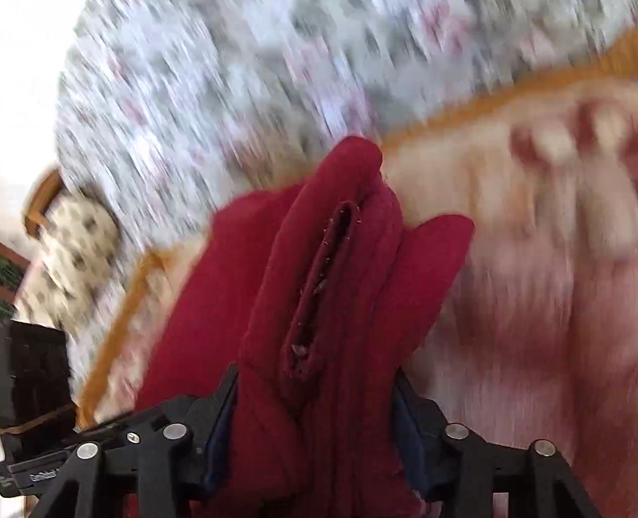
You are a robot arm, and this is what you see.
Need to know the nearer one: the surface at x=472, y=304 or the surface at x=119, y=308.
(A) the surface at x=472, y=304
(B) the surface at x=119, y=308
A
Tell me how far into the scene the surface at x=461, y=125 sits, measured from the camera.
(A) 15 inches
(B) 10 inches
B
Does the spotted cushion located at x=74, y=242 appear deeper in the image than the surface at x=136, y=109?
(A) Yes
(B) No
A
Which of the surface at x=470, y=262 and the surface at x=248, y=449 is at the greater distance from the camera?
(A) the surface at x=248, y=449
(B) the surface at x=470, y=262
B
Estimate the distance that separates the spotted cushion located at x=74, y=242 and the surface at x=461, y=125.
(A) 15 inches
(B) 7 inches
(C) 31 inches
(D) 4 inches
C
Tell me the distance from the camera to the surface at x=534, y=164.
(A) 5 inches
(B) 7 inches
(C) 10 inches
B
